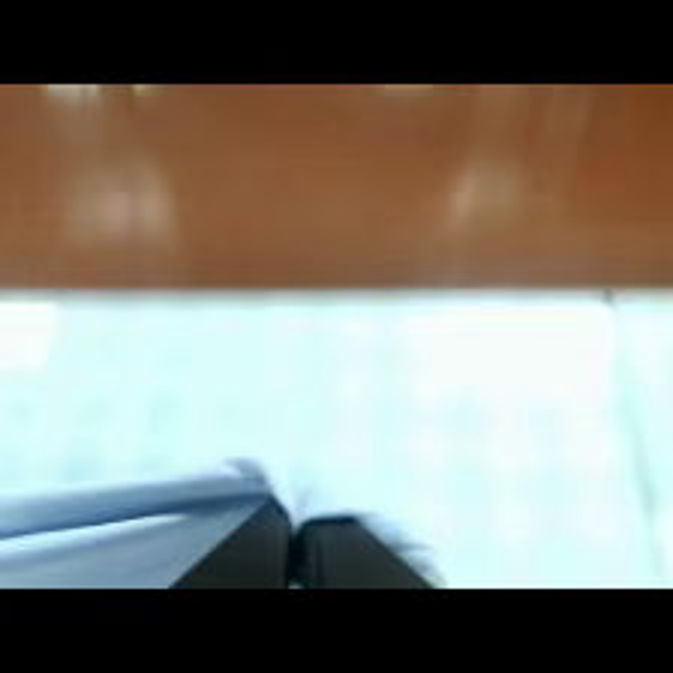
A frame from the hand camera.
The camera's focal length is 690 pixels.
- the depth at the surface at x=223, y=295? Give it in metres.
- Somewhere near 0.756m.
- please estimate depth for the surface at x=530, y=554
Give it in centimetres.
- 61.0cm, roughly.
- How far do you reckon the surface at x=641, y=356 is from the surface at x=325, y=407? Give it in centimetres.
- approx 31.7cm
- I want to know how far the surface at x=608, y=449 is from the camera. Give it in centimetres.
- Estimated at 64.6cm.
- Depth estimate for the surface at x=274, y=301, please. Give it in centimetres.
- That's 74.9cm.
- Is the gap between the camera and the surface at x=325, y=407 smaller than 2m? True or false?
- True.
